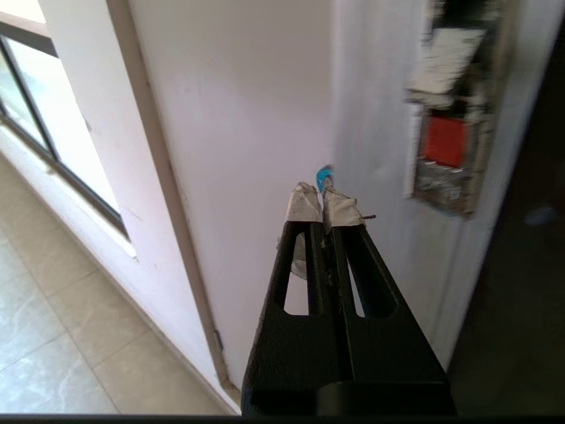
Prompt: Find which of point (x=230, y=243) and point (x=119, y=358) lies farther from the camera.
Response: Point (x=119, y=358).

Prompt: Say whether point (x=275, y=52) is located less than 0.21 m from the camera that shot this. Return a boolean.
Response: False

Prompt: What's farther from the viewpoint: point (x=49, y=358) or point (x=179, y=95)?
Response: Point (x=49, y=358).

Prompt: As seen in the photo, which lies farther from the camera: point (x=72, y=299) or point (x=29, y=378)?
Response: Point (x=72, y=299).

Prompt: Measure how far point (x=230, y=243) and point (x=29, y=378) are from each other.
Response: 1.52 m.

Prompt: Tell me how far it is between point (x=179, y=95) and point (x=72, y=299).
Response: 1.78 m.

